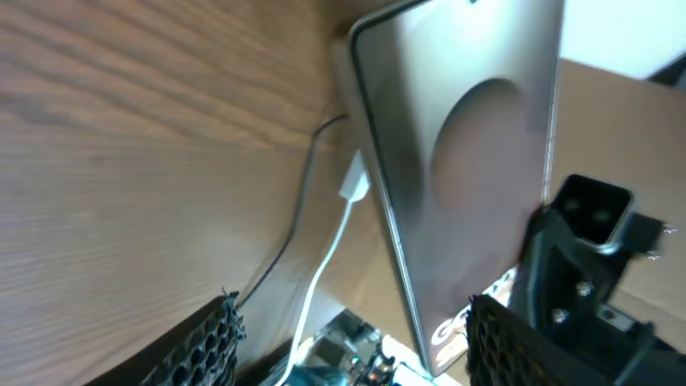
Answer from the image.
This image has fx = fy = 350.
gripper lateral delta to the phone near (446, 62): 3 cm to the right
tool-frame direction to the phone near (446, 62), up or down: up
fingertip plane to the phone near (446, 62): 2 cm
